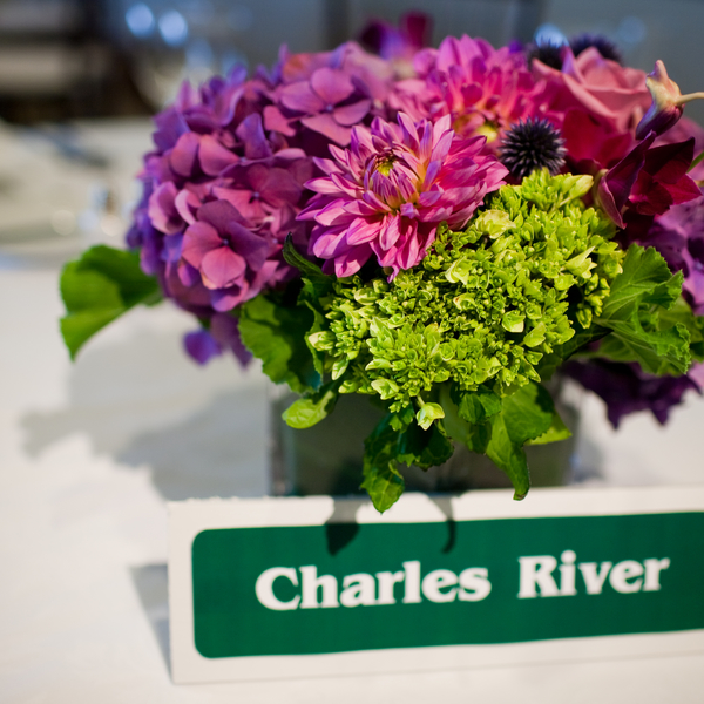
Along its longest axis, how long is the square glass vase in inches? Roughly is fine. Reply in plain English.

The longest measurement of the square glass vase is around 5 inches.

